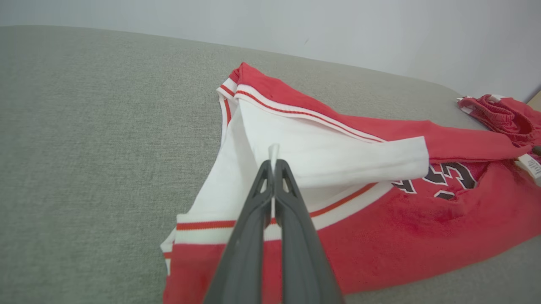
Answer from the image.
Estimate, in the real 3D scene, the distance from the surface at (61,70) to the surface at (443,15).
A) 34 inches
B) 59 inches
A) 34 inches

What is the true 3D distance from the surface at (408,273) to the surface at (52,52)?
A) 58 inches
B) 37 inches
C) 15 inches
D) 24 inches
C) 15 inches

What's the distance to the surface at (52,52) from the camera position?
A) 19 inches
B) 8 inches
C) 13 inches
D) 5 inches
B) 8 inches

